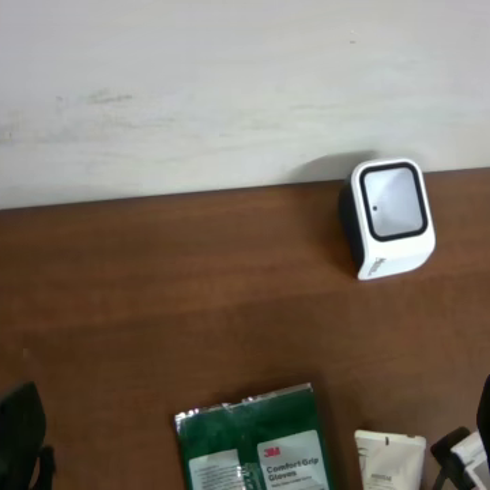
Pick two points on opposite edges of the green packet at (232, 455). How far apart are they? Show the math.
Physical size ≈ 13.8 cm
Opposite edges: (184, 466), (321, 435)
Size in pixels = √((321 - 184)² + (466 - 435)²) = 140 px
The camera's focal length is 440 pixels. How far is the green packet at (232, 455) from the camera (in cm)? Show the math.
Distance = focal length × physical size / size in pixels = 440 × 13.8 / 140 = 43.4 cm
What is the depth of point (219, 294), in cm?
51.0
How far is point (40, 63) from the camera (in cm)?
34.0
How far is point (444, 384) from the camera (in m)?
0.501
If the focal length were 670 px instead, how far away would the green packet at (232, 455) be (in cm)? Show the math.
Distance = focal length × physical size / size in pixels = 670 × 13.8 / 140 = 66.0 cm
